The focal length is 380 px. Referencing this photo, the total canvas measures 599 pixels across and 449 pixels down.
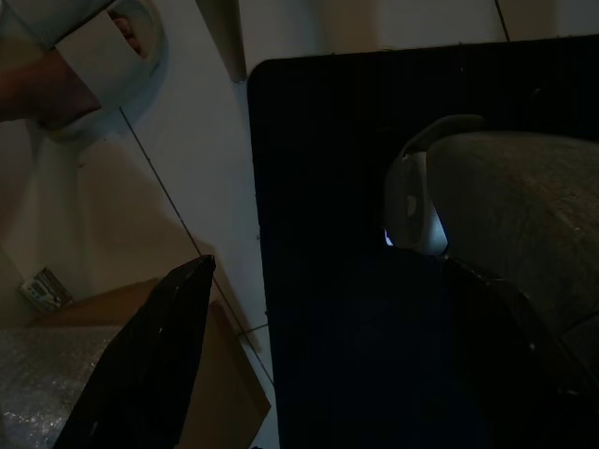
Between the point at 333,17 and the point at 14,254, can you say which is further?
the point at 14,254

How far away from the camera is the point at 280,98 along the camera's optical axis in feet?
1.952

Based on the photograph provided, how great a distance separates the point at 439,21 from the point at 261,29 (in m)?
0.258

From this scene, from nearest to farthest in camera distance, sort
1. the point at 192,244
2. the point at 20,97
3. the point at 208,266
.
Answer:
the point at 208,266 < the point at 20,97 < the point at 192,244

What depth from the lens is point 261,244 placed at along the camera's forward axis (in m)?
0.685

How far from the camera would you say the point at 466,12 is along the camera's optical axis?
1.740 ft

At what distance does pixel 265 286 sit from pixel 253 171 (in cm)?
21.9

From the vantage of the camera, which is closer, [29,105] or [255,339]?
[29,105]

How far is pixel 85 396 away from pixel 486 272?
3.39 inches

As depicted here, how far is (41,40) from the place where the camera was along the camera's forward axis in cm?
54.7

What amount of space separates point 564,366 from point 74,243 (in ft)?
2.664

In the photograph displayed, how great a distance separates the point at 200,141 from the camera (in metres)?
0.640

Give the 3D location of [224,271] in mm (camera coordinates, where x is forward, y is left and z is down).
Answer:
(715, 142, 88)

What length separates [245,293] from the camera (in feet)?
2.381

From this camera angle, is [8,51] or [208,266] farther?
[8,51]

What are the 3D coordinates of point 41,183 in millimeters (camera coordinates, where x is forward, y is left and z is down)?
(690, 476, -76)

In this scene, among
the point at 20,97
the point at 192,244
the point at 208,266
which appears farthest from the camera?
the point at 192,244

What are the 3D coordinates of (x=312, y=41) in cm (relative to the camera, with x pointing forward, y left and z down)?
(55.8, -2.0, -27.2)

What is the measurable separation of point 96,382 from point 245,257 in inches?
25.25

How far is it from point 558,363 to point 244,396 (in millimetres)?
667

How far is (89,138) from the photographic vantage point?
0.656 meters

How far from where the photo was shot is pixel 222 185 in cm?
66.2

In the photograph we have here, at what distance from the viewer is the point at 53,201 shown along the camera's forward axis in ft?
2.292
